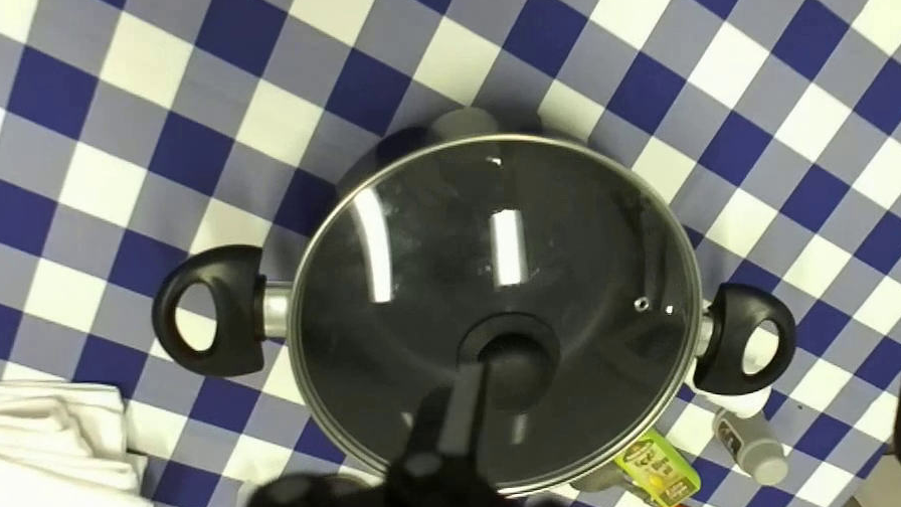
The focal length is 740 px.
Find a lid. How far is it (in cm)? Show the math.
Location: (505, 240)
Edge pixels: (298, 271), (693, 347)
Size in pixels = √((693 - 298)² + (347 - 271)²) = 402 px
Real size ≈ 23.9 cm
Distance from the camera = focal length × real size / size in pixels = 740 × 23.9 / 402 = 44.0 cm
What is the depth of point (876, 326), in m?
0.627
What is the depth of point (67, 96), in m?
0.444
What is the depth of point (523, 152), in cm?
39.3
